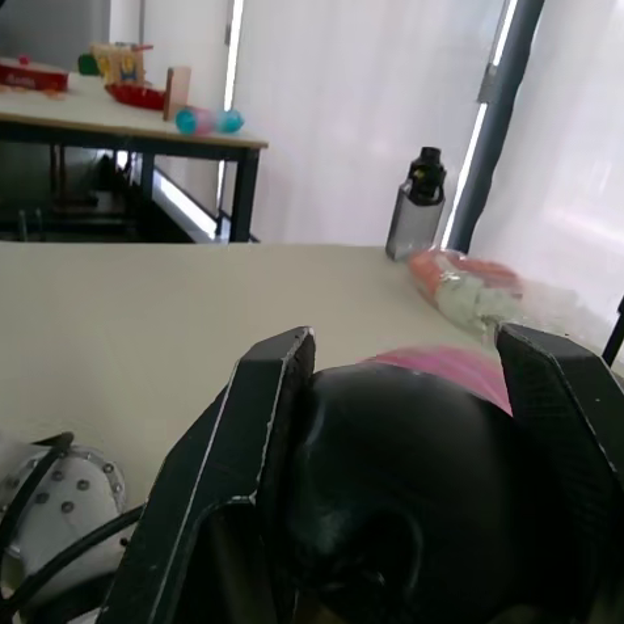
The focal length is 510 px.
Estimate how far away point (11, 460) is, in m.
0.26
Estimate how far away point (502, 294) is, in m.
0.73
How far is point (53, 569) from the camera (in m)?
0.20
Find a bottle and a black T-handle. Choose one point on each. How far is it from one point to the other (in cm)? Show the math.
Bottle: pixel (416, 203), depth ≈ 91.7 cm
Black T-handle: pixel (387, 485), depth ≈ 6.3 cm
Offset across the image ≈ 24.3 cm
Depth offset = 91.7 − 6.3 = 85.4 cm
Distance = √(offset across the image² + depth offset²) = √(24.3² + 85.4²) = 88.8 cm
